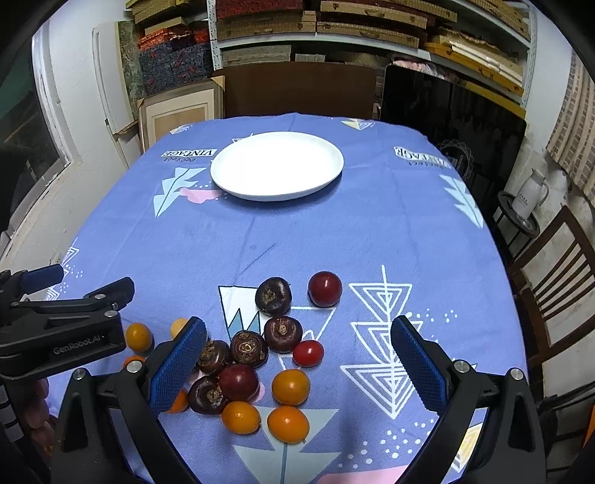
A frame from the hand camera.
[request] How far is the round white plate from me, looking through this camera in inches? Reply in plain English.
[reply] Maybe 17.3in.
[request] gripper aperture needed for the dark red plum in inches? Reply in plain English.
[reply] roughly 1.5in
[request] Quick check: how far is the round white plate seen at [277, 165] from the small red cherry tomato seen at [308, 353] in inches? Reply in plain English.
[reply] About 14.3in.
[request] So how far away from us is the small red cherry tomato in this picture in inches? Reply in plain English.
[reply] I'd estimate 8.3in.
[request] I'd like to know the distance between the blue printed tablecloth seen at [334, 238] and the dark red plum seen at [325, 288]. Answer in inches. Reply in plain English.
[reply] Looks like 4.1in.
